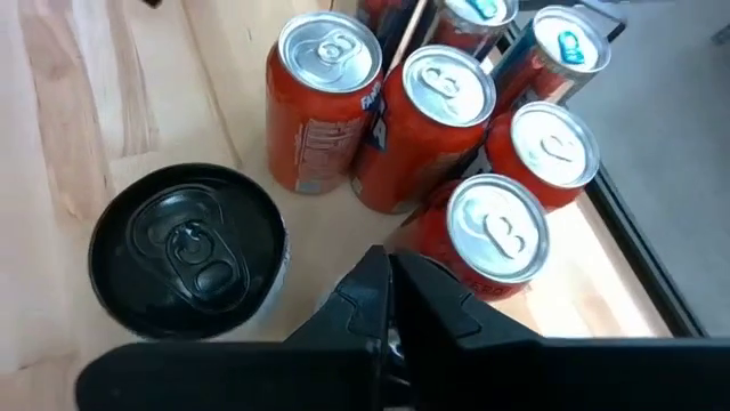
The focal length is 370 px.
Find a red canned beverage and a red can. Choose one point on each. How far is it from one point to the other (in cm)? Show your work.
Red canned beverage: pixel (475, 21), depth: about 21.1 cm
Red can: pixel (477, 227), depth: about 17.3 cm
Offset across the image: about 11.6 cm
Depth offset = 21.1 - 17.3 = 3.8 cm
Distance = sqrt(offset across the image^2 + depth offset^2) = sqrt(11.6^2 + 3.8^2) = 12.2 cm
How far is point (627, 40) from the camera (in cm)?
199.2
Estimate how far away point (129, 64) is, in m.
0.346
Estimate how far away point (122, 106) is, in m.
0.329
